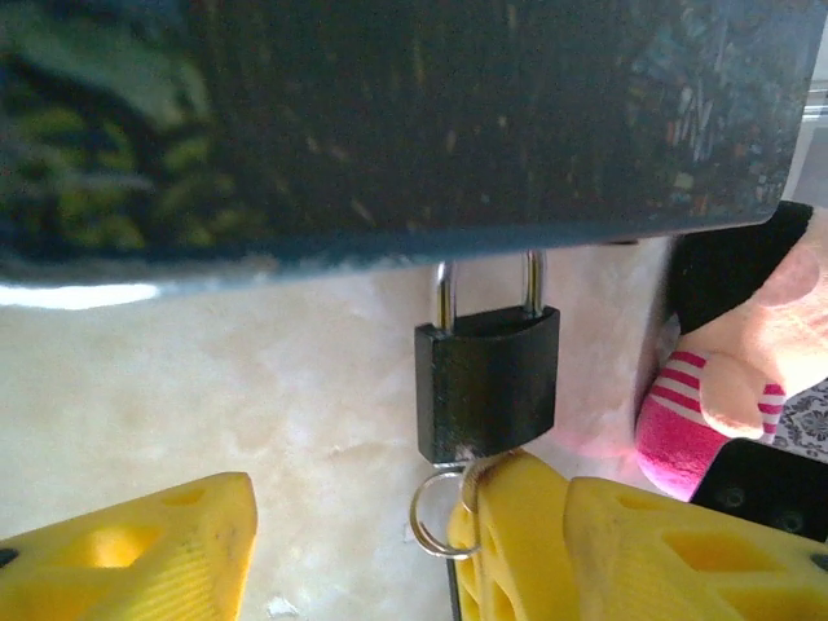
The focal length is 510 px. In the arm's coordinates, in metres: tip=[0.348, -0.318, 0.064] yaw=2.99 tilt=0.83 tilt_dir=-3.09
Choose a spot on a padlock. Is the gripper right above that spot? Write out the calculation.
Padlock: pixel (487, 365)
Going straight down, the gripper lands at: (270, 415)
Gap right in the image: about 0.020 m
Gap up in the image: about 0.021 m
Image right, in the arm's axes = (cos(yaw), sin(yaw)) = (cos(2.99), sin(2.99)) = (-0.989, 0.151)
Image up, in the arm's axes = (-sin(yaw), cos(yaw)) = (-0.151, -0.989)
Move = gap right * image right + gap up * image up = 0.020 * (-0.989, 0.151) + 0.021 * (-0.151, -0.989) = (-0.023, -0.018) m
Goal = tip + move = (0.348, -0.318) + (-0.023, -0.018) = (0.325, -0.336) m
Distance to move = sqrt((-0.023)^2 + (-0.018)^2) = 0.029 m
Lined up (within 0.02 m)? 0.029 >= 0.02, so no
